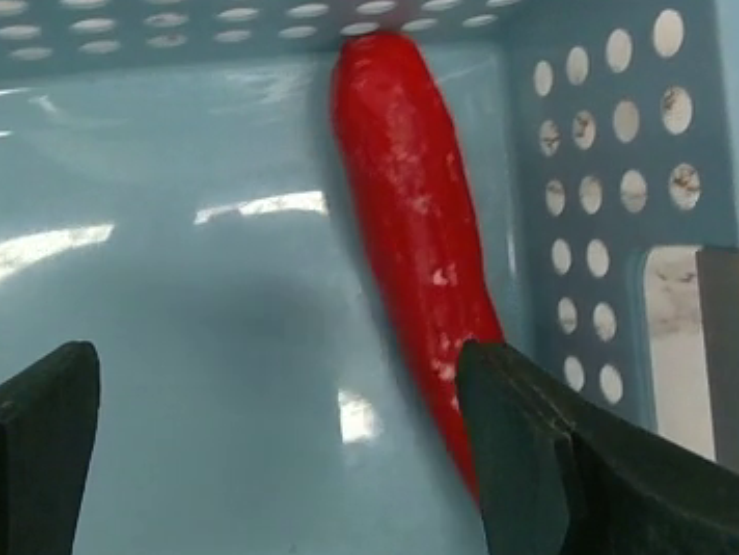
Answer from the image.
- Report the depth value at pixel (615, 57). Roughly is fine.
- 18cm
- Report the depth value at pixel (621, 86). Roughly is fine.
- 17cm
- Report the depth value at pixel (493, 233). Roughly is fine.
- 22cm
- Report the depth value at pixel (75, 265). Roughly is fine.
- 20cm
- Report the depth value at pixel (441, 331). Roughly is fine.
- 20cm
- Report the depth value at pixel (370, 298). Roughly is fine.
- 21cm
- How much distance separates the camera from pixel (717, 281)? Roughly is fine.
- 15cm
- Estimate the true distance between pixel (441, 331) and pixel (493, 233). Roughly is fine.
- 4cm
